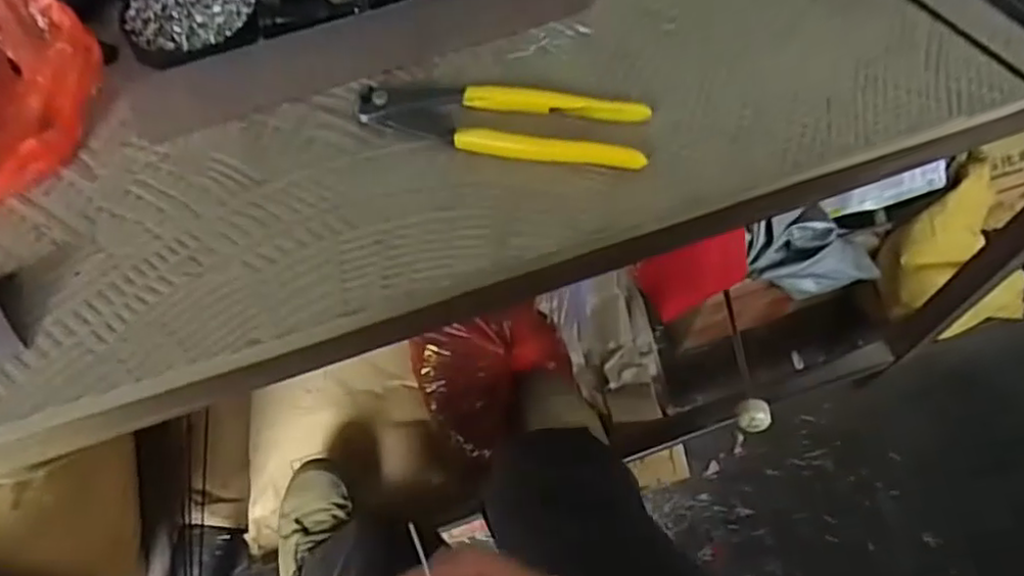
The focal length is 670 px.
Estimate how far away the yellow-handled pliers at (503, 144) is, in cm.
38.4
